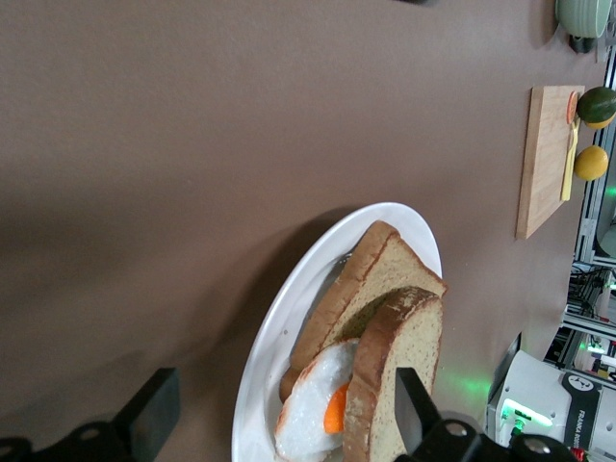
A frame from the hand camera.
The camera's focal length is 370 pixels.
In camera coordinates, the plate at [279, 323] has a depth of 186 millimeters.
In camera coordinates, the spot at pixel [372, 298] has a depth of 242 millimeters.
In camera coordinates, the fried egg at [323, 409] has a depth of 224 millimeters.
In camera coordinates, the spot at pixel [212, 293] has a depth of 191 millimeters.
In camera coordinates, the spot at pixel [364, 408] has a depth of 207 millimeters.
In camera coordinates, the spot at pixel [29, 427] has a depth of 140 millimeters.
